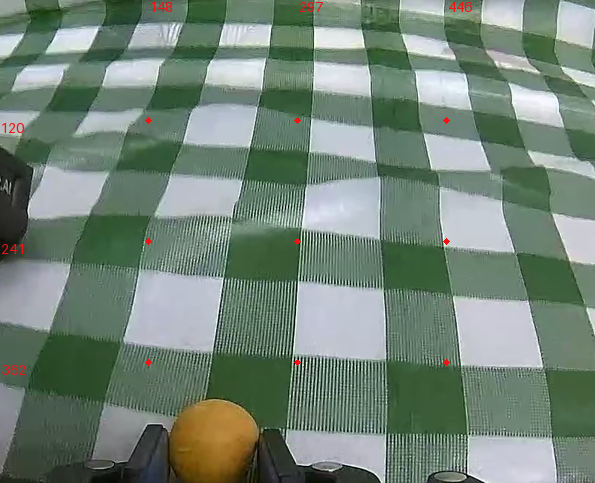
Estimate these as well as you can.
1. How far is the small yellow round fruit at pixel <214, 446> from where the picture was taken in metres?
0.128m
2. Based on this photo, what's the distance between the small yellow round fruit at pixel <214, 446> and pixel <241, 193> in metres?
0.130m
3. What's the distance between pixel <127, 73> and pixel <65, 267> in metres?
0.160m
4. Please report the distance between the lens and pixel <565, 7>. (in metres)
0.353m
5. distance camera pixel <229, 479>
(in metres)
0.129m
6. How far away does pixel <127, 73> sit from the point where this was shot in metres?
0.317m
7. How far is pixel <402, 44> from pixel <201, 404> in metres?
0.288m
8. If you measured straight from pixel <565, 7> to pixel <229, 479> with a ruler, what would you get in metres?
0.390m
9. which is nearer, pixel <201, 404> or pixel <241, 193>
Pixel <201, 404>
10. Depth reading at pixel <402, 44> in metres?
0.348m
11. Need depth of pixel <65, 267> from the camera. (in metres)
0.204m
